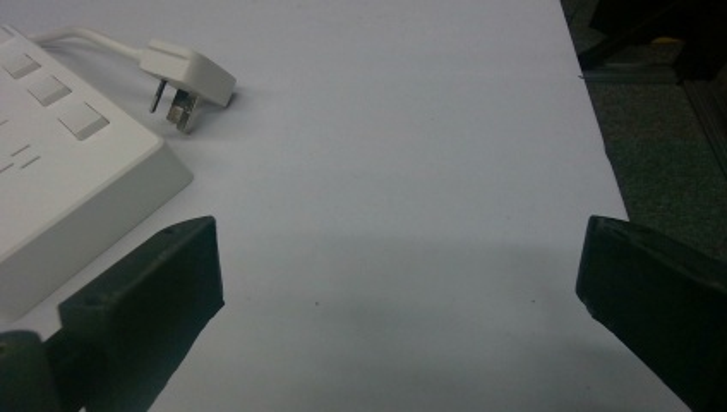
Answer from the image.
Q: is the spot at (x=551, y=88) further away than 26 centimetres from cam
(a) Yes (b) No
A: (b) No
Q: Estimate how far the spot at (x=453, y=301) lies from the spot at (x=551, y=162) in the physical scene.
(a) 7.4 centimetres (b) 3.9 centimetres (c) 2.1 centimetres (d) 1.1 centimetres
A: (a) 7.4 centimetres
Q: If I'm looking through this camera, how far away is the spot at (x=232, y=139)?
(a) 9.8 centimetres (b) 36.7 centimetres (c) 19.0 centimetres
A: (c) 19.0 centimetres
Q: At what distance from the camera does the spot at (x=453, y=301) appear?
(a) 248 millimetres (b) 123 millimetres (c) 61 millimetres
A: (b) 123 millimetres
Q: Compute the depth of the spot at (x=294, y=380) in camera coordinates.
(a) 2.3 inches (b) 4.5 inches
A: (b) 4.5 inches
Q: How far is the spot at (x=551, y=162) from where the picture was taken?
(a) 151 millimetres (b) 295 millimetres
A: (a) 151 millimetres
